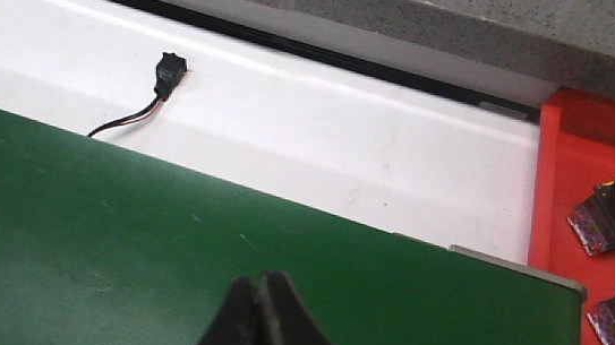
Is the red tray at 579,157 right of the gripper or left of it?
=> Right
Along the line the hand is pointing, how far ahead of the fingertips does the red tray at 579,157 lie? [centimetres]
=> Approx. 30.8 centimetres
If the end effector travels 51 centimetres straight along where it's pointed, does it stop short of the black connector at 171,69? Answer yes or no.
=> No
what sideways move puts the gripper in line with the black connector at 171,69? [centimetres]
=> Left 6.9 centimetres
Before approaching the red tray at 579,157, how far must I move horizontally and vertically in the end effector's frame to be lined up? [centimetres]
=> Right 25.0 centimetres, down 7.4 centimetres
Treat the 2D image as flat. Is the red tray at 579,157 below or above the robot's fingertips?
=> Above
